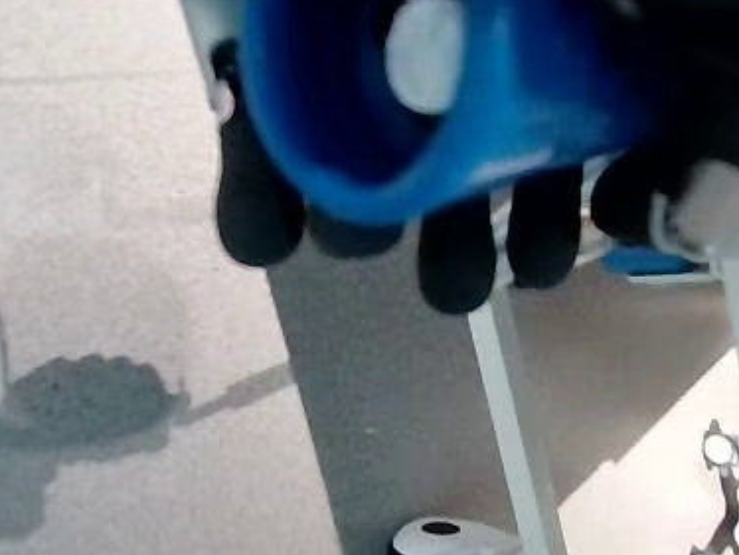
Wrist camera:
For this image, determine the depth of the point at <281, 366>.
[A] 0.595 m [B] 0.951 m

A

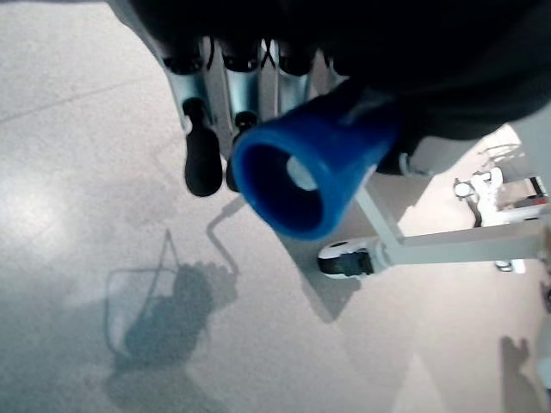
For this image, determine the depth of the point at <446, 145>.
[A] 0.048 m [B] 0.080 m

B

